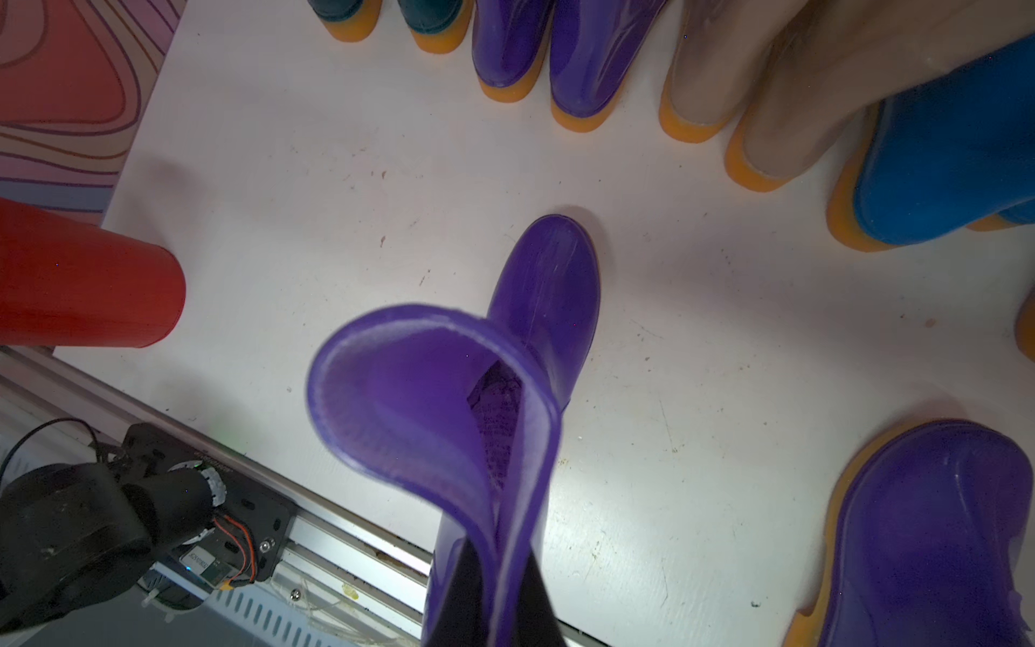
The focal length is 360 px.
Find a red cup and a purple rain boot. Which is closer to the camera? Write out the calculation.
Red cup: pixel (91, 286), depth ≈ 30.5 cm
Purple rain boot: pixel (925, 473), depth ≈ 25.6 cm
Comparison: 25.6 < 30.5
Answer: purple rain boot
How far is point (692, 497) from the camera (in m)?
0.30
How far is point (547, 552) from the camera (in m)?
0.32
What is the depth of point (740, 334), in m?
0.31
